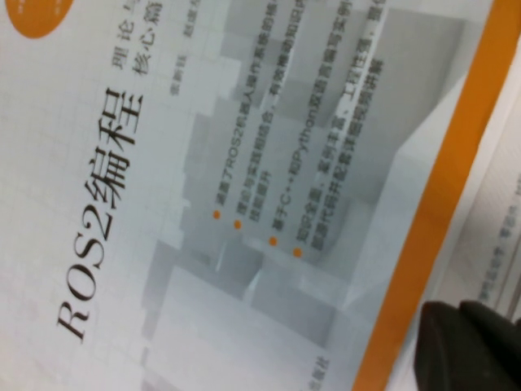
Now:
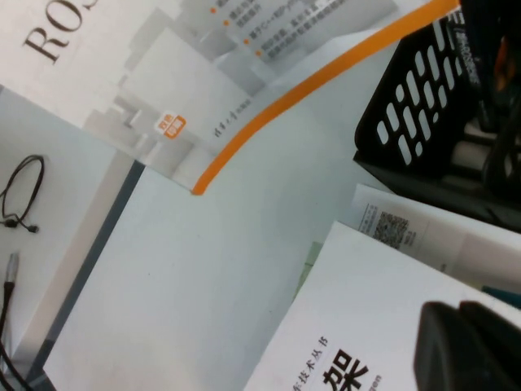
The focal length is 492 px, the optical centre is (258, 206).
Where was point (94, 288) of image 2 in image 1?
out of view
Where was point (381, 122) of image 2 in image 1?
out of view
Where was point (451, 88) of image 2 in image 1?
out of view
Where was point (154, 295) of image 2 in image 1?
out of view
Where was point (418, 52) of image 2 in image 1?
out of view
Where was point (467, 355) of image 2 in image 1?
on the gripper
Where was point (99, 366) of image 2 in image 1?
out of view
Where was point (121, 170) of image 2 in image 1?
out of view
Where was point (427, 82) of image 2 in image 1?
out of view
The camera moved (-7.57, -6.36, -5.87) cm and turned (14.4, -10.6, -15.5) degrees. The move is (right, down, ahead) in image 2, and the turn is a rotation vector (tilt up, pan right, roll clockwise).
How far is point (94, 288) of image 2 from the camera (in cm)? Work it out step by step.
Same point in image 1: out of view, so can't triangulate
Depth ~ 61.7 cm
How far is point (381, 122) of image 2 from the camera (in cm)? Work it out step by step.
Same point in image 1: out of view, so can't triangulate
Depth ~ 34.1 cm
